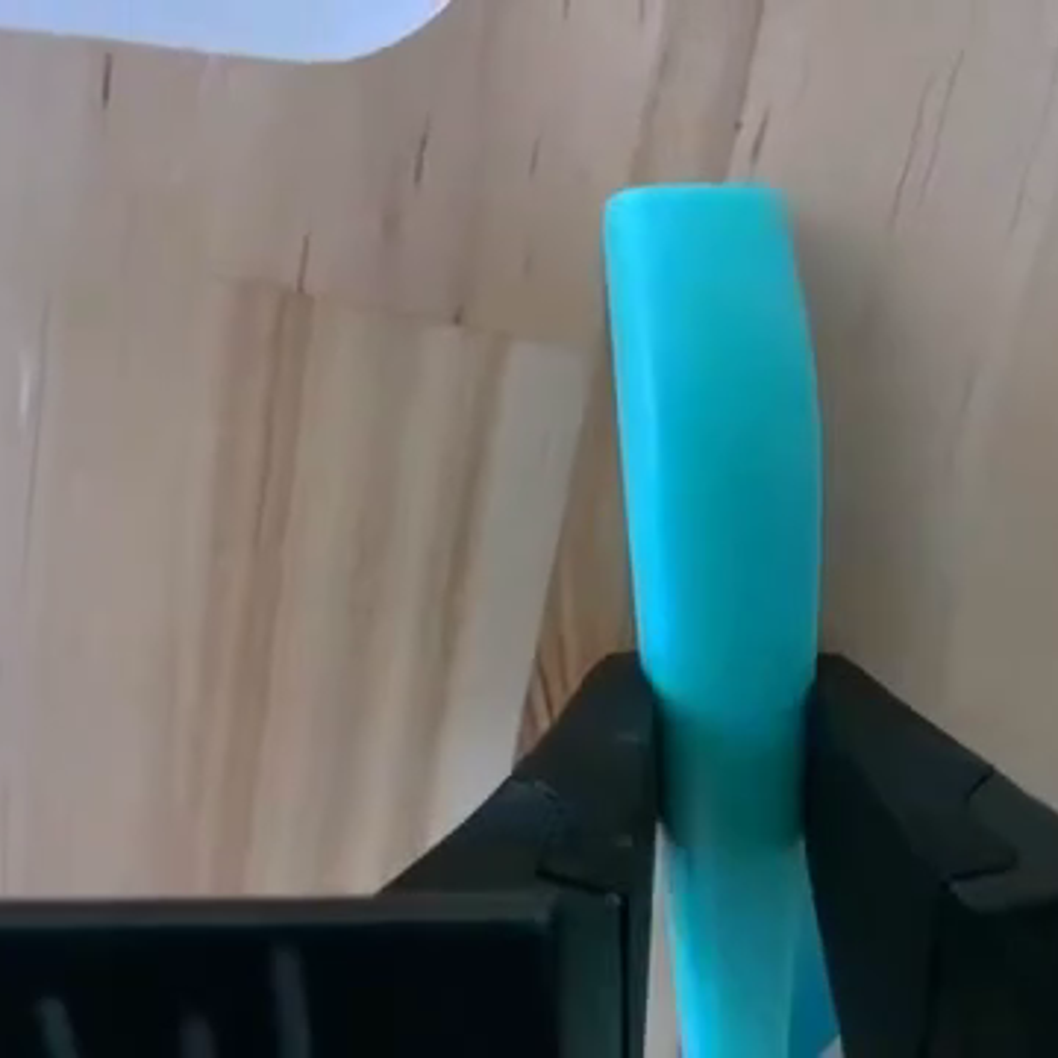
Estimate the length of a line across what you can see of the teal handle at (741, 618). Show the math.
Physical size ≈ 1.6 cm
Edges: (638, 627), (814, 613)
Size in pixels = √((814 - 638)² + (627 - 613)²) = 177 px
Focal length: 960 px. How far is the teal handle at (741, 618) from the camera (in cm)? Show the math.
Depth = focal length × physical size / size in pixels = 960 × 1.6 / 177 = 8.7 cm
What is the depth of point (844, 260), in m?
0.093
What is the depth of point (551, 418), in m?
0.097
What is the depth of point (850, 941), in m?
0.075
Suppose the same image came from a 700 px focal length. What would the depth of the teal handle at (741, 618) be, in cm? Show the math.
Depth = focal length × physical size / size in pixels = 700 × 1.6 / 177 = 6.3 cm
